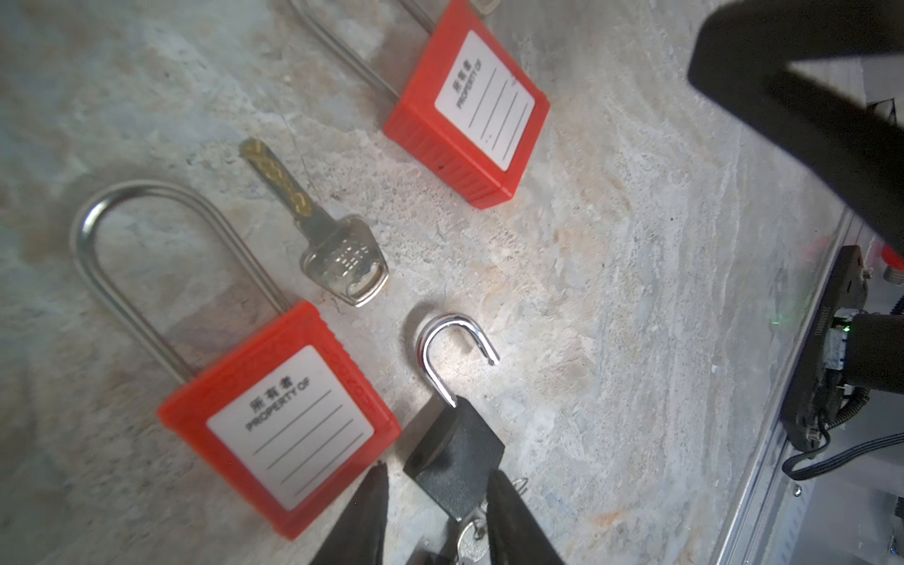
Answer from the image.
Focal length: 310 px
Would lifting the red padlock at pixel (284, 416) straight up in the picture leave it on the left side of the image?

Yes

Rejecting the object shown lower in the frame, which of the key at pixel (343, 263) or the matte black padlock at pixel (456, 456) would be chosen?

The key

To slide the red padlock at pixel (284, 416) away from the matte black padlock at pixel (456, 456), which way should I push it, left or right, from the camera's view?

Left

